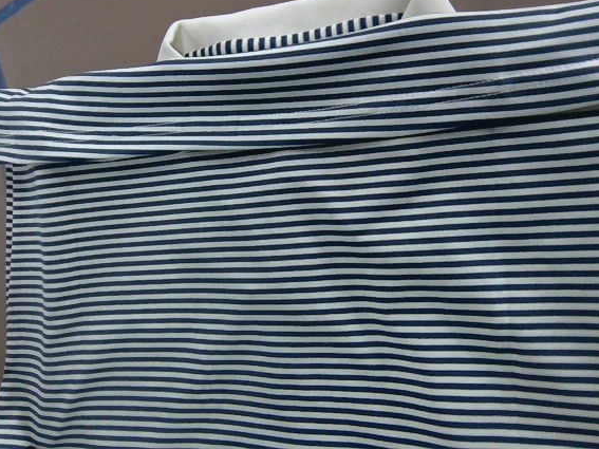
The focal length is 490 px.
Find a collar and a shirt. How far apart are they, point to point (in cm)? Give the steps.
Collar: at (296, 17), depth: about 28.0 cm
Shirt: at (318, 259), depth: about 27.0 cm
Difference in the image plane: about 13.8 cm
Depth difference = 28.0 - 27.0 = 1.0 cm
Straight-line distance = sqrt(difference in the image plane^2 + depth difference^2) = sqrt(13.8^2 + 1.0^2) = 13.8 cm
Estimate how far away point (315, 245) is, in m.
0.270
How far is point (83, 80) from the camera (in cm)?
29.6
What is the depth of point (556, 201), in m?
0.241
